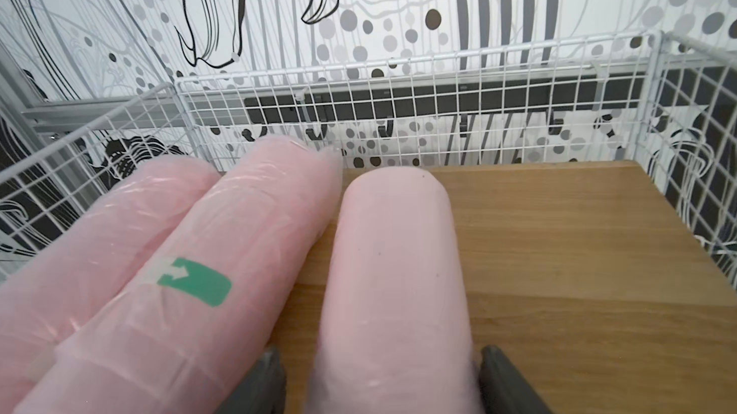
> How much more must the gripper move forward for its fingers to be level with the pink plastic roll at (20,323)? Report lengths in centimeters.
about 1.4 cm
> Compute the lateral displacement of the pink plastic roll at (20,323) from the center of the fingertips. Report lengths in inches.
left by 4.6 in
